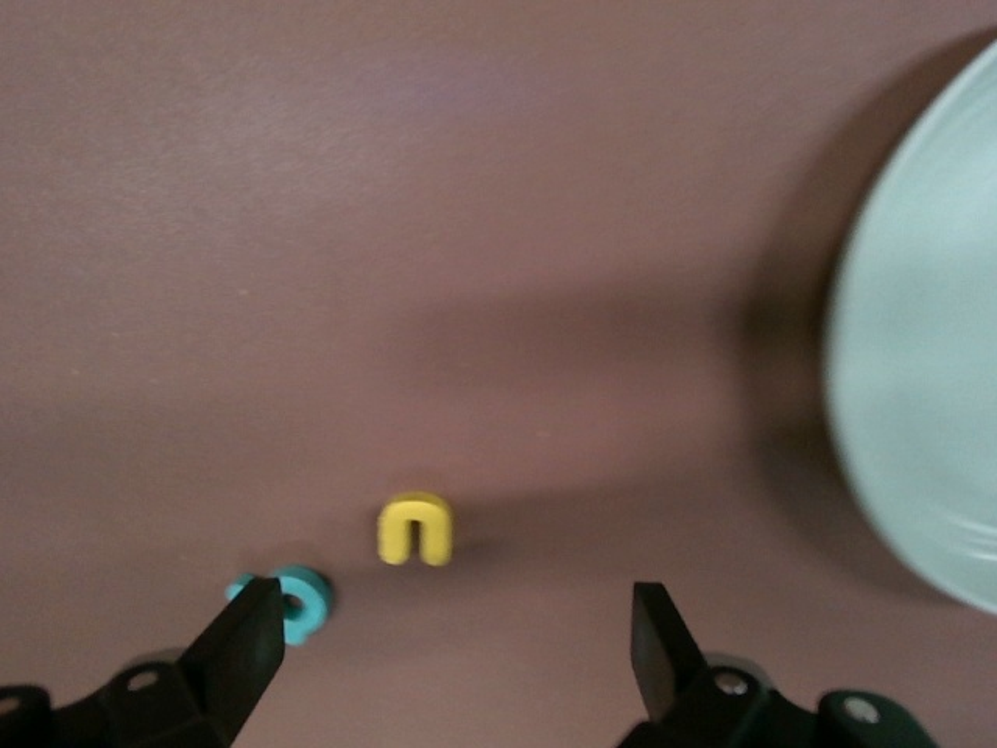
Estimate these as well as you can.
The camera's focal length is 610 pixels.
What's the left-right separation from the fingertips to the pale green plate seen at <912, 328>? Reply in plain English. In the left-right direction, the pale green plate seen at <912, 328> is displaced from the claw by 14.4 cm to the right.
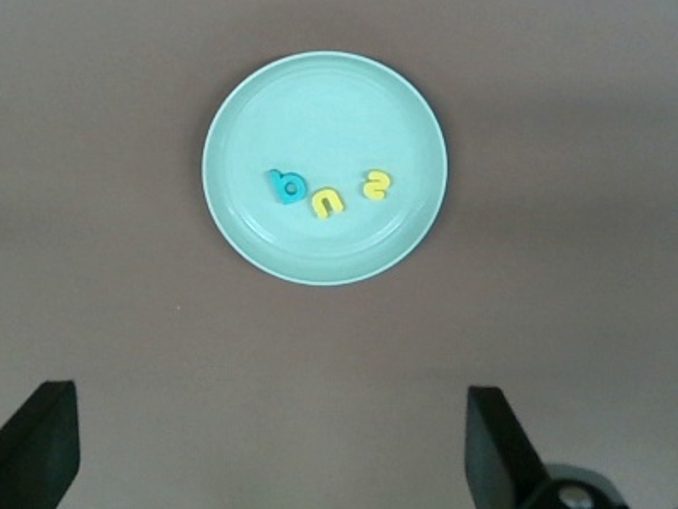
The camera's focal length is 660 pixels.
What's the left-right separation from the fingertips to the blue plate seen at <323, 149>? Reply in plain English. In the left-right direction, the blue plate seen at <323, 149> is displaced from the claw by 1.6 cm to the right.
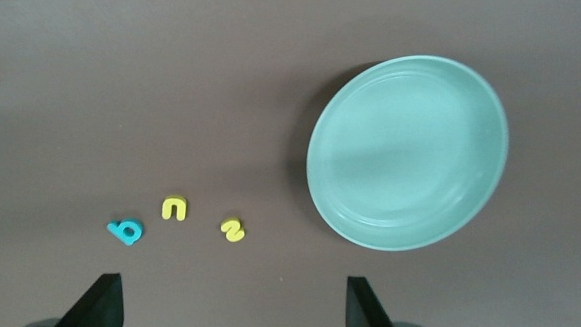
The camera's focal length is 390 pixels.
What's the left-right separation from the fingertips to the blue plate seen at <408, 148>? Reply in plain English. In the left-right direction, the blue plate seen at <408, 148> is displaced from the claw by 16.0 cm to the right.
